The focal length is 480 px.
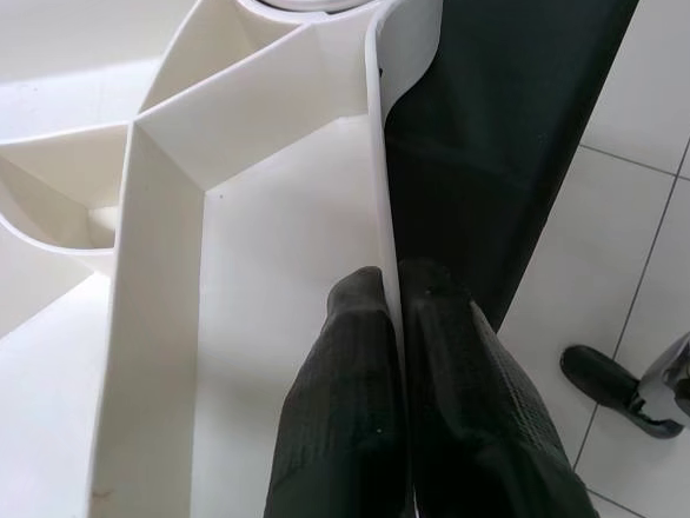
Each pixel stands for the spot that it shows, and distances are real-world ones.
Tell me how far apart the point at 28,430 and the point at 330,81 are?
0.427 ft

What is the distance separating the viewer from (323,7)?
118 millimetres

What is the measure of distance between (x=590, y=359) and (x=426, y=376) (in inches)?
30.19

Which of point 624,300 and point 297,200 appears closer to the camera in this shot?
point 297,200

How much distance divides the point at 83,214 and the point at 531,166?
0.459ft

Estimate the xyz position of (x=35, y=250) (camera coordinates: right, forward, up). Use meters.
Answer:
(-0.093, 0.145, 0.003)

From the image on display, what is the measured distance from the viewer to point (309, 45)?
0.385 ft

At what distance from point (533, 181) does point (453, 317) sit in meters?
0.075

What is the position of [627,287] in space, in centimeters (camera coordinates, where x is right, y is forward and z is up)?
(45.5, 76.5, -4.7)

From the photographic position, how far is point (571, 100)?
0.134 m

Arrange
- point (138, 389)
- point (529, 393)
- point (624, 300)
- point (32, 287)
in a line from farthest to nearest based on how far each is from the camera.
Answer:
point (624, 300)
point (32, 287)
point (138, 389)
point (529, 393)

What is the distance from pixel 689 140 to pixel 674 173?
0.224ft

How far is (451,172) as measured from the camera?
13.8 centimetres

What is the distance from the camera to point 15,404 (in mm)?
143

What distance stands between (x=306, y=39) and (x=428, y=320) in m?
0.081

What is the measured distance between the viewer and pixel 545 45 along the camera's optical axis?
0.142 m

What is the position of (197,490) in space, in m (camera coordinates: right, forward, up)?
(-0.035, 0.114, -0.055)

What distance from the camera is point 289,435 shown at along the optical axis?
62 millimetres

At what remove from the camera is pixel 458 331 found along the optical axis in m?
0.067

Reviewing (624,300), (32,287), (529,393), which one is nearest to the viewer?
(529,393)

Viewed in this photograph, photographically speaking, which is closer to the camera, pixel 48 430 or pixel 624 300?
pixel 48 430

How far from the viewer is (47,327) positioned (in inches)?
5.95
